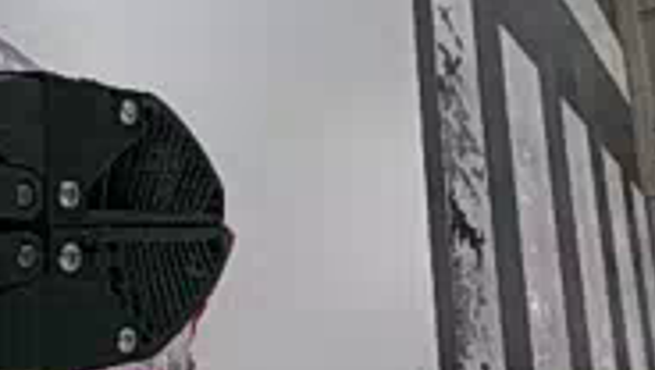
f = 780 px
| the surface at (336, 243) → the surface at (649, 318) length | 551cm |
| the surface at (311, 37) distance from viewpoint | 52cm |
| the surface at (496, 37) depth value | 341cm |
